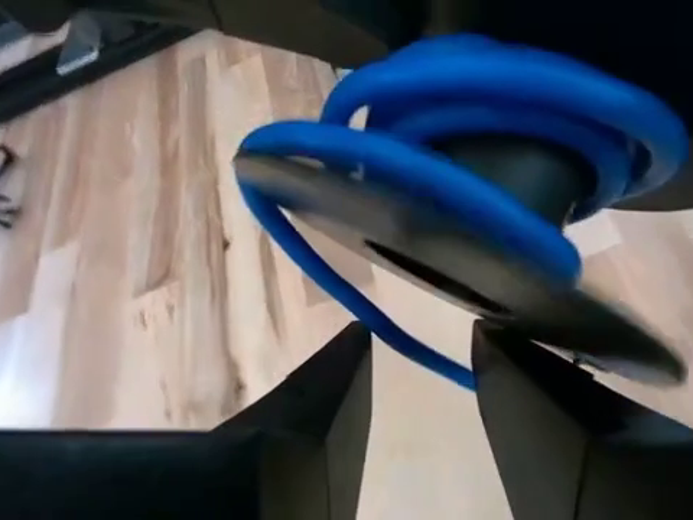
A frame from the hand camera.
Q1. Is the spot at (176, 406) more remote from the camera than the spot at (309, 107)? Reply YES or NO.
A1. NO

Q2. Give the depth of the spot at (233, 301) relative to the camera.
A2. 302 mm

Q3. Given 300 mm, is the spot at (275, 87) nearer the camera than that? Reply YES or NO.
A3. NO

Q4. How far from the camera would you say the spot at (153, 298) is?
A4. 326 mm

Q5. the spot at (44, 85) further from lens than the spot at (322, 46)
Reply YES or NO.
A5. YES

